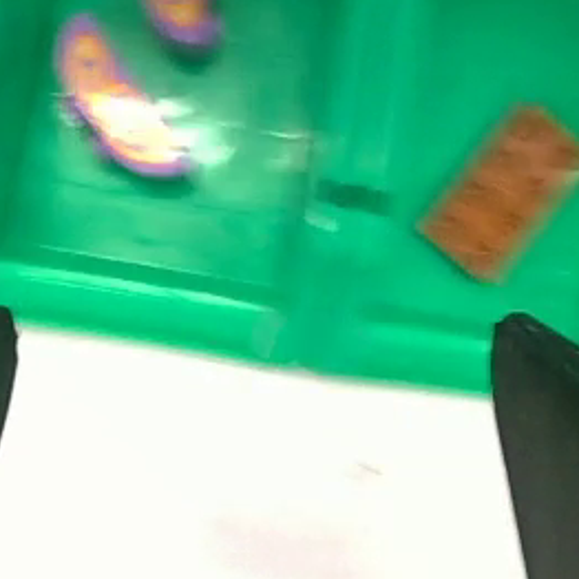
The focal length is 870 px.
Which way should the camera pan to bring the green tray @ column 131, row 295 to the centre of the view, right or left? Left
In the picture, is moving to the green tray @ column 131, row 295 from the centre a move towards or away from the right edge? Away from
